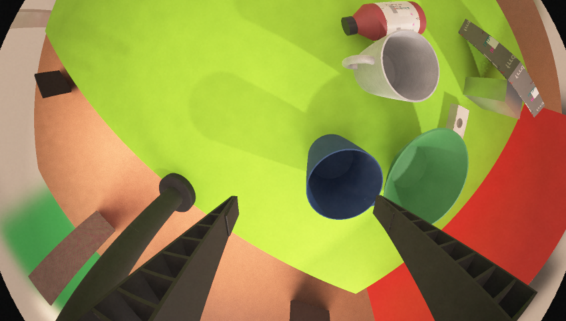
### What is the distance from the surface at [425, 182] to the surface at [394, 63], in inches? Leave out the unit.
9.5

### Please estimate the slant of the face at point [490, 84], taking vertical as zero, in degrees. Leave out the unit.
0

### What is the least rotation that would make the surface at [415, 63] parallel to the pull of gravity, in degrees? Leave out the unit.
1

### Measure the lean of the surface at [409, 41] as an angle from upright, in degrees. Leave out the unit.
1

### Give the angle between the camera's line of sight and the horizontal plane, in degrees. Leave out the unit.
69

